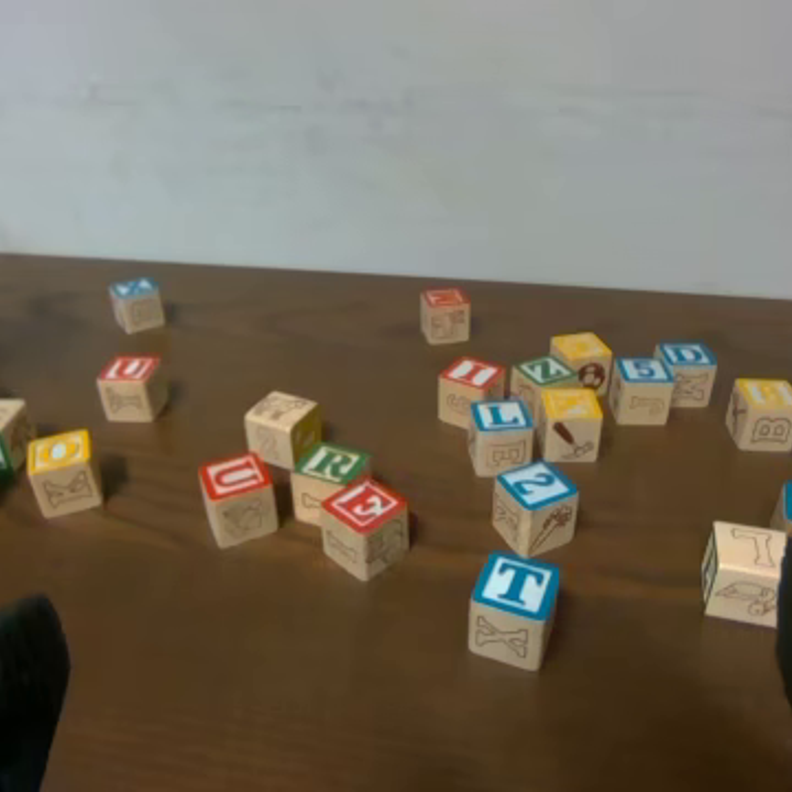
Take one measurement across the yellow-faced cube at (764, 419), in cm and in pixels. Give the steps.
Actual size ≈ 3.9 cm
Edges: (762, 449), (767, 381)
Apparent size = √((767 - 762)² + (449 - 381)²) = 68 px
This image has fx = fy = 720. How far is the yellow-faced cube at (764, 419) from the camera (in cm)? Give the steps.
Depth = focal length × actual size / apparent size = 720 × 3.9 / 68 = 41.3 cm
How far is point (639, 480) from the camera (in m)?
0.387
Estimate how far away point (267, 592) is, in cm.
32.2
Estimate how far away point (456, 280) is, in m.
0.626
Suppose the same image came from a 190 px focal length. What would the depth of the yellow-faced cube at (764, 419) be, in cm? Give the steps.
Depth = focal length × actual size / apparent size = 190 × 3.9 / 68 = 10.9 cm
